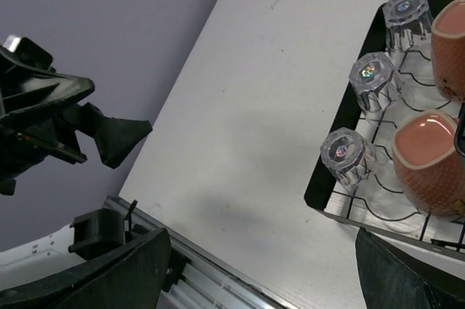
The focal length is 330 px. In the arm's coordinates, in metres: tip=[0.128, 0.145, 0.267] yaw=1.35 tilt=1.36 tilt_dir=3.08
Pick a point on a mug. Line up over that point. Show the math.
Mug: at (461, 28)
Going straight down, the gripper lands at: (418, 300)
Offset right in the picture ≈ 0.105 m
Offset up in the picture ≈ 0.219 m
Picture right, in the arm's axes = (cos(yaw), sin(yaw)) = (cos(1.35), sin(1.35)) = (0.219, 0.976)
Picture up, in the arm's axes = (-sin(yaw), cos(yaw)) = (-0.976, 0.219)
Move = offset right × picture right + offset up × picture up = 0.105 × (0.219, 0.976) + 0.219 × (-0.976, 0.219) = (-0.191, 0.150) m
Goal = tip + move = (0.128, 0.145) + (-0.191, 0.150) = (-0.063, 0.295) m
Distance to move = √((-0.191)² + 0.150²) = 0.243 m
Lined up already (within 0.02 m)? 0.243 ≥ 0.02, so no
